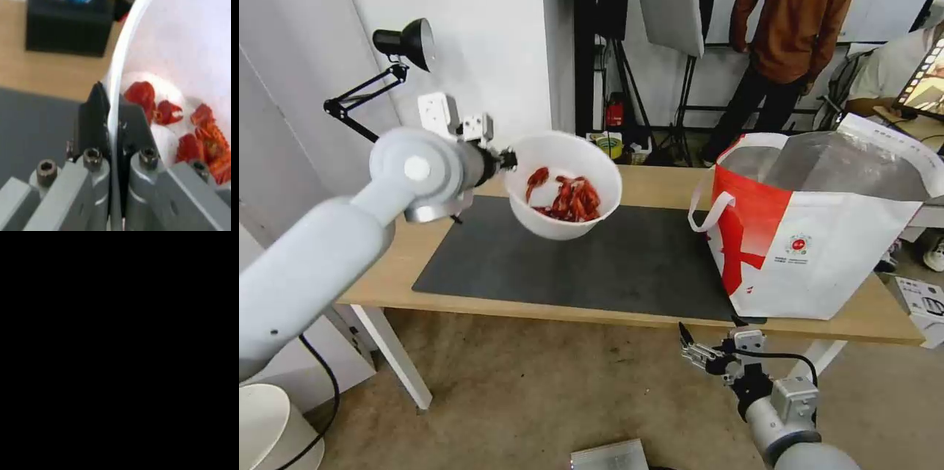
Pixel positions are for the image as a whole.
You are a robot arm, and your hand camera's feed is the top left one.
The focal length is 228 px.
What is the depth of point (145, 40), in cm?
20.1
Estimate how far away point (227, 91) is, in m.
0.221
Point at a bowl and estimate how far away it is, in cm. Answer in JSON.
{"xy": [226, 48], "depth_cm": 20.7}
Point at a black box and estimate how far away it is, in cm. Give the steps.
Location: (67, 14)
Opposite edges: (26, 9), (113, 18)
Apparent span = sqrt((113 - 26)^2 + (18 - 9)^2) = 87 px
Physical span ≈ 20.1 cm
Distance = focal length * physical span / apparent span = 228 * 20.1 / 87 = 52.7 cm
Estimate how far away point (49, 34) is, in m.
0.532
